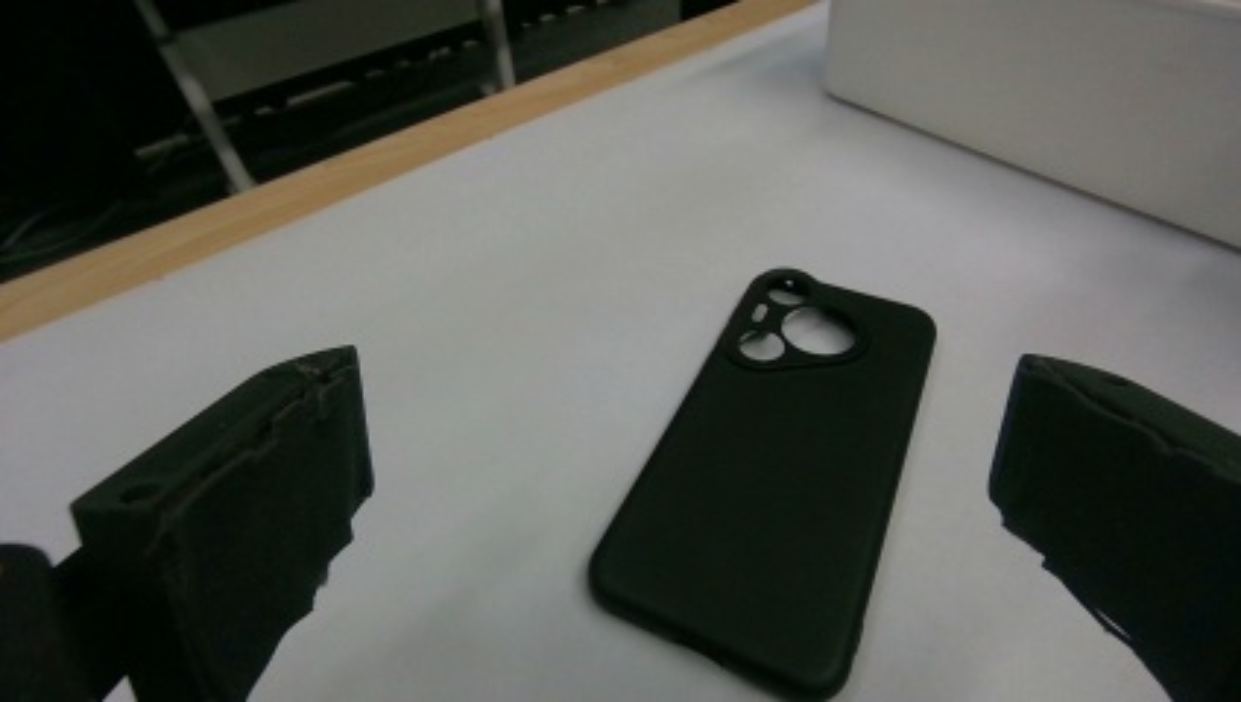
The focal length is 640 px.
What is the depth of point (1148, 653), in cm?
7.1
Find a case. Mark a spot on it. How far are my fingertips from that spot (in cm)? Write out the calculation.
Where the fingertips would meet: pixel (678, 388), depth ≈ 11.2 cm
Case: pixel (777, 469), depth ≈ 20.6 cm
Ahead = object depth − fingertip depth = 20.6 − 11.2 = 9.4 cm
Right of the fingertips ≈ 4.1 cm
Down from the fingertips ≈ 3.2 cm
Straight-line distance = √(ahead² + right² + down²) = √(9.4² + 4.1² + 3.2²) = 10.7 cm
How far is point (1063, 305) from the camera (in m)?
0.268
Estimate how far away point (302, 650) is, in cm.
18.2
